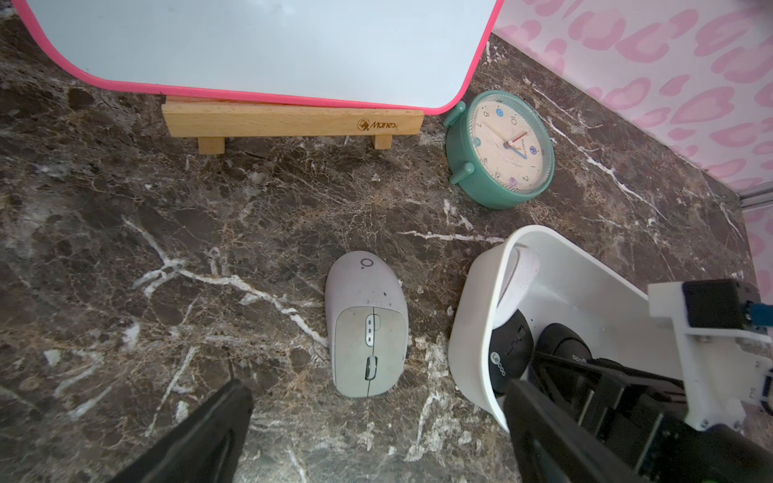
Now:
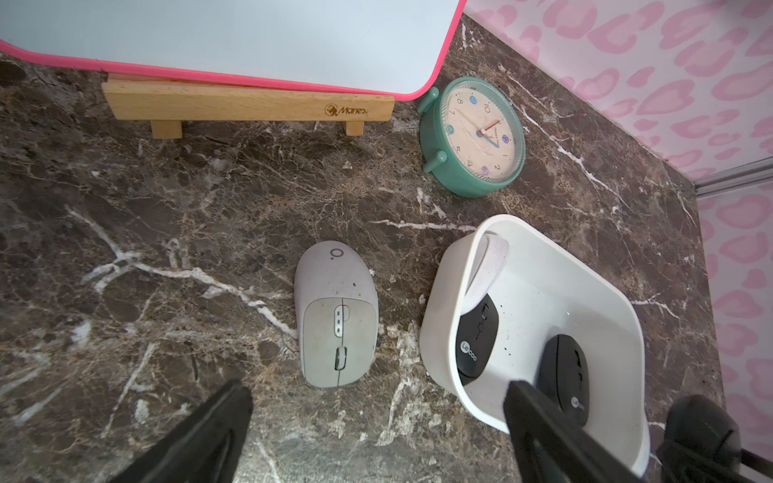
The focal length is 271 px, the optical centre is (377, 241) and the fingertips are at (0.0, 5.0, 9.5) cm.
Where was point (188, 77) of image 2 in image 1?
[235, 97]
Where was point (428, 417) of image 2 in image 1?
[458, 434]
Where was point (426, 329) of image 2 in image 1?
[454, 341]
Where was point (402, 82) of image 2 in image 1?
[431, 97]
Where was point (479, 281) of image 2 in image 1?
[510, 293]
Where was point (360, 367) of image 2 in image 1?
[390, 378]
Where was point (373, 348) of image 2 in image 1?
[403, 359]
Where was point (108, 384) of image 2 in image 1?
[153, 384]
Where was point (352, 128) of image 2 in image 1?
[381, 142]
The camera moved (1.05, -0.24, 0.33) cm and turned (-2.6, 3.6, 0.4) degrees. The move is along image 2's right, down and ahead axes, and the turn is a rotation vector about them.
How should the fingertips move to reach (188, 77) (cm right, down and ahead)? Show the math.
Same point in image 1: (235, 97)
Lens distortion: small
Corrected for the turn = (235, 97) rotated by (2.6, -3.6, -0.4) degrees = (207, 76)
Parallax in x = 207 - 188 = 19 px
Pixels from centre = 207 - 377 = -170 px
Depth = (focal length × move right - pixels from centre × move ahead) / parallax = (271 × 1.05 - (-170) × 0.33) / 19 = (284.55 - (-56.1)) / 19 = 340.65 / 19 = 17.9 cm
Right of the camera ≈ -12.5 cm
Down from the camera ≈ -10.2 cm
Offset = (right, down, depth) - fingertips = (-12.5, -10.2, 17.9) - (0.0, 5.0, 9.5) = (-12.5, -15.2, 8.4) cm
Between the fingers? no
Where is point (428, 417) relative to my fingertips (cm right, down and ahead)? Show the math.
Same point in image 1: (458, 434)
Lens distortion: small
Corrected for the turn = (458, 434) rotated by (2.6, -3.6, -0.4) degrees = (439, 413)
Parallax in x = 439 - 428 = 11 px
Pixels from centre = 439 - 377 = 62 px
Depth = (focal length × move right - pixels from centre × move ahead) / parallax = (271 × 1.05 - 62 × 0.33) / 11 = (284.55 - 20.46) / 11 = 264.09 / 11 = 24.0 cm
Right of the camera ≈ 4.5 cm
Down from the camera ≈ 14.7 cm
Offset = (right, down, depth) - fingertips = (4.5, 14.7, 24.0) - (0.0, 5.0, 9.5) = (4.5, 9.7, 14.5) cm
Between the fingers? no
